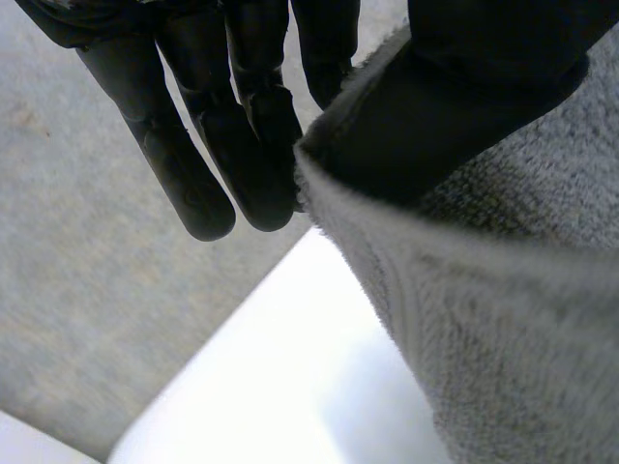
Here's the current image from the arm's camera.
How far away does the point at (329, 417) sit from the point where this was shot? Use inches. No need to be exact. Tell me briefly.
Along the camera's viewing axis, the point at (329, 417) is 14 in out.

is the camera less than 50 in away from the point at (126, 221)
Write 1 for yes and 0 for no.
1

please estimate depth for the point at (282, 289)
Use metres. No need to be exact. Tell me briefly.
The point at (282, 289) has a depth from the camera of 0.59 m.

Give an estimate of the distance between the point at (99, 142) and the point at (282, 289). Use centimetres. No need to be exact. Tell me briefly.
The straight-line distance between the point at (99, 142) and the point at (282, 289) is 34 cm.

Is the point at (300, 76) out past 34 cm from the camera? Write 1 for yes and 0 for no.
1

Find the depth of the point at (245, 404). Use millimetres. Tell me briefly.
The point at (245, 404) appears at a camera distance of 448 mm.

